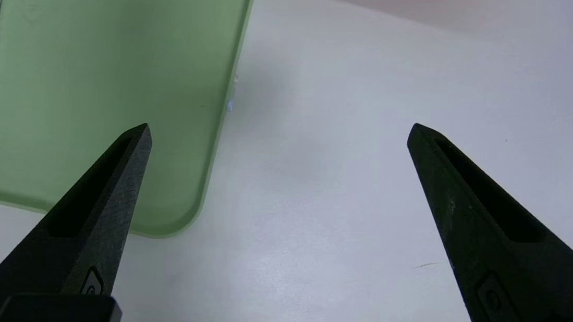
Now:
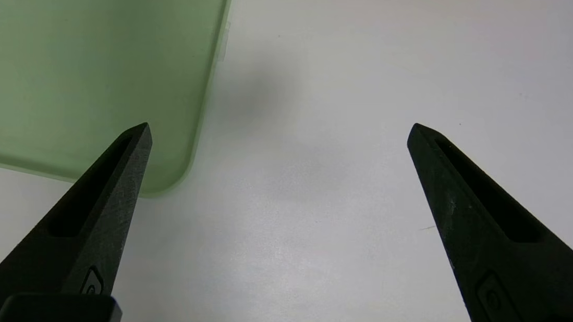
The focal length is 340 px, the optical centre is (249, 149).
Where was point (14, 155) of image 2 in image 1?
[37, 196]
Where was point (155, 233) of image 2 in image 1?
[165, 270]
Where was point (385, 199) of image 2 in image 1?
[380, 239]
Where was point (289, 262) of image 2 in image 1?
[290, 298]
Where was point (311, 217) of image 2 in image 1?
[311, 255]
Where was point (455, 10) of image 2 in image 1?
[444, 63]
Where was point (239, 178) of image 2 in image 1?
[244, 219]
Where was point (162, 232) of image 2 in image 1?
[172, 269]
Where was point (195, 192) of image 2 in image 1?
[203, 231]
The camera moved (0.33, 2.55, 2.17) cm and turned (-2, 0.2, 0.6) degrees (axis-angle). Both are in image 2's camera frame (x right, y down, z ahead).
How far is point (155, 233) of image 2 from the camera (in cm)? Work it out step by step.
Same point in image 1: (165, 270)
Lens distortion: small
With the camera's turn undone = (165, 270) rotated by (2, -0.2, -0.6) degrees = (166, 258)
Parallax in y = 258 − 233 = 25 px
Pixels from centre = 258 − 149 = 109 px
Depth = (focal length × move down − pixels from centre × move ahead) / parallax = (340 × 2.55 − 109 × 2.17) / 25 = (867 − 236.53) / 25 = 630.47 / 25 = 25.2 cm
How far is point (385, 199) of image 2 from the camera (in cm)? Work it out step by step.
Same point in image 1: (380, 239)
Lens distortion: small
With the camera's turn undone = (380, 239) rotated by (2, -0.2, -0.6) degrees = (378, 225)
Parallax in y = 225 − 199 = 26 px
Pixels from centre = 225 − 149 = 76 px
Depth = (focal length × move down − pixels from centre × move ahead) / parallax = (340 × 2.55 − 76 × 2.17) / 26 = (867 − 164.92) / 26 = 702.08 / 26 = 27.0 cm
